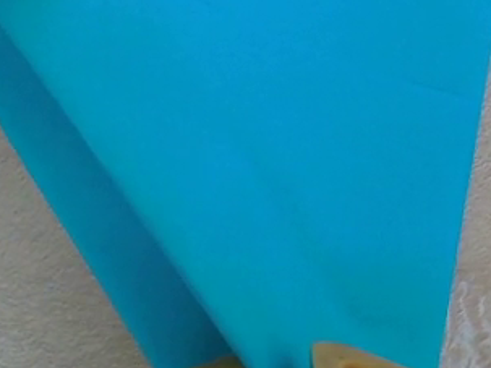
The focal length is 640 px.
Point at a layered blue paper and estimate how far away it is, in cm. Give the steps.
Location: (255, 26)
Edge pixels: (35, 73), (471, 144)
Apparent size = sqrt((471 - 35)**2 + (144 - 73)**2) = 442 px
True size ~ 7.2 cm
Depth = focal length * true size / apparent size = 640 * 7.2 / 442 = 10.4 cm
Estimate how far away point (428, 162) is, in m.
0.11
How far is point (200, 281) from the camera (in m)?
0.10
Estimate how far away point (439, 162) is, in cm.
11.0
